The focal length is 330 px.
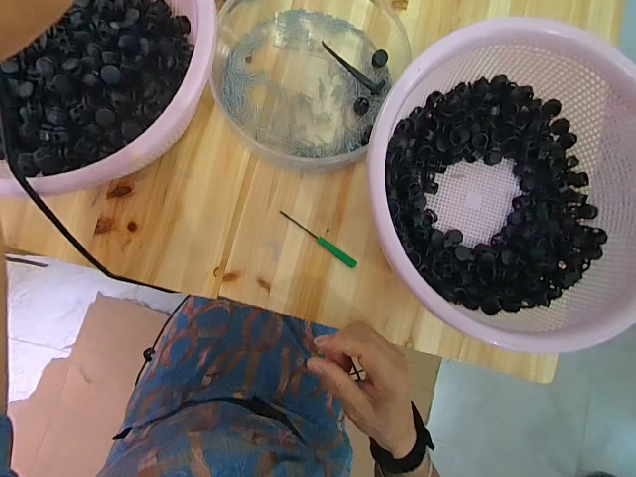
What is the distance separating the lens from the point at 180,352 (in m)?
0.53

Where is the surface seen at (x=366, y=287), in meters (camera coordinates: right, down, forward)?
(0.052, 0.053, 0.355)

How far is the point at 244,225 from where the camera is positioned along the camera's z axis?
354 millimetres

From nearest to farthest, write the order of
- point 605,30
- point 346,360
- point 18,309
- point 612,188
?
point 346,360 → point 612,188 → point 605,30 → point 18,309

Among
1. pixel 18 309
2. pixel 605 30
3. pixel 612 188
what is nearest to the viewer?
pixel 612 188

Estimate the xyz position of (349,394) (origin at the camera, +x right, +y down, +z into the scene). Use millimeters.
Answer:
(26, 130, 273)

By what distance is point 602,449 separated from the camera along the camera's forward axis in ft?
3.40

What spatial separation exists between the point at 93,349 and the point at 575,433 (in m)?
1.59

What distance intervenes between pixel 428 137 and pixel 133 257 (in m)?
0.34

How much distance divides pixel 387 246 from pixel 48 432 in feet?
4.15

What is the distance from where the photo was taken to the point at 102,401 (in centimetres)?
102.4

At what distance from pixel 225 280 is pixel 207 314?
26.7 cm

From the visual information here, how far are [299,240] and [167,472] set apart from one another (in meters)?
0.22

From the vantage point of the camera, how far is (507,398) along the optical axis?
110.1cm

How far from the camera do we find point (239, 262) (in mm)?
351

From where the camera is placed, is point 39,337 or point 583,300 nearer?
point 583,300

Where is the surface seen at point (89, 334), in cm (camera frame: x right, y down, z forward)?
(-73.0, 30.7, 104.4)

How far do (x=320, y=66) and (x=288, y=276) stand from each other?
0.789 feet

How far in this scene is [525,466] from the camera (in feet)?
3.47

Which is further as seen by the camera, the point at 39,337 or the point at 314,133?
the point at 39,337

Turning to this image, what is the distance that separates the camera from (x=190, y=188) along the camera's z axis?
0.35m

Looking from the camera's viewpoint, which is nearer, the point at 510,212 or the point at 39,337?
the point at 510,212

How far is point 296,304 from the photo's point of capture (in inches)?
13.78
